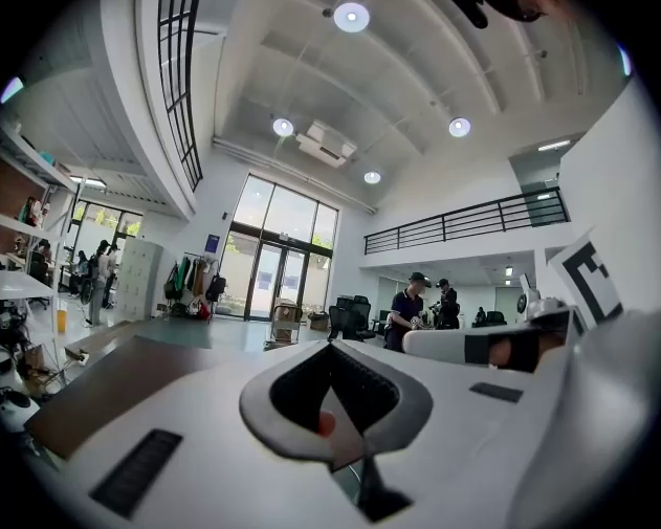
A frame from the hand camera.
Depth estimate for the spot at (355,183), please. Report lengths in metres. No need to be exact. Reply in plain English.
Along the camera's viewing axis, the spot at (355,183) is 6.2 m out.

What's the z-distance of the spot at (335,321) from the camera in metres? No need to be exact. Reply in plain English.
The camera sees the spot at (335,321) at a depth of 2.4 m.

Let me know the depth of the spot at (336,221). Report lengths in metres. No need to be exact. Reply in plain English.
The z-distance from the camera to the spot at (336,221) is 6.2 m.

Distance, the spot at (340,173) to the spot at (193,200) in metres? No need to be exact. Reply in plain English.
The segment joining the spot at (340,173) and the spot at (193,200) has a length of 5.2 m.

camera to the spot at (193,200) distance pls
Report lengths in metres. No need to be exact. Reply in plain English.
Seen from the camera, the spot at (193,200) lies at a depth of 2.8 m.

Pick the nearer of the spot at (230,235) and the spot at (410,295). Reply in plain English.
Between the spot at (230,235) and the spot at (410,295), the one more in the foreground is the spot at (410,295).

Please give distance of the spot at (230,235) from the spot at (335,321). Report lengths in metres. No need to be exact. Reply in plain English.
The vector from the spot at (230,235) to the spot at (335,321) has a length of 3.8 m.

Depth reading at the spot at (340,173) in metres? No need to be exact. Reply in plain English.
The spot at (340,173) appears at a camera distance of 5.8 m.

